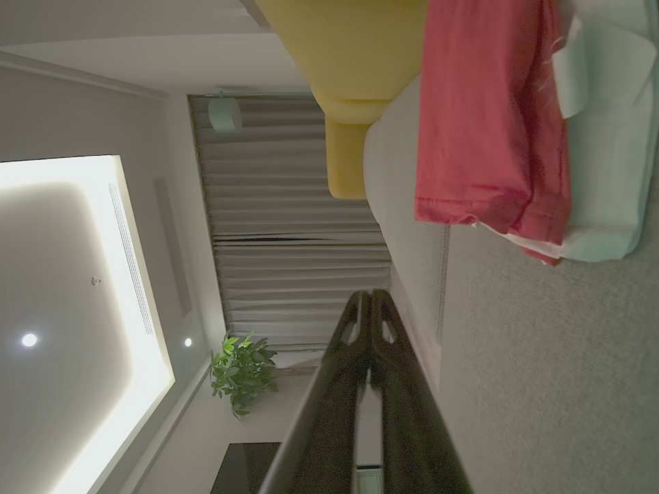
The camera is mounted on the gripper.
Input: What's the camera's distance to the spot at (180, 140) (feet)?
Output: 12.0
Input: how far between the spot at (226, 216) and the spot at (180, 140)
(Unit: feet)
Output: 2.8
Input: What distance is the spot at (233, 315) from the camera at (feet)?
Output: 14.0
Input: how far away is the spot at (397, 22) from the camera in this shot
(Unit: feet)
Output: 1.8
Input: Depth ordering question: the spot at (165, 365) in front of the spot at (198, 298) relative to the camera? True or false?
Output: true
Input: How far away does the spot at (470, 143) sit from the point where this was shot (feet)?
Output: 0.6
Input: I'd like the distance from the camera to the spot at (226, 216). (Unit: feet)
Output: 12.8
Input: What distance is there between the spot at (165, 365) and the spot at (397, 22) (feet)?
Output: 11.8
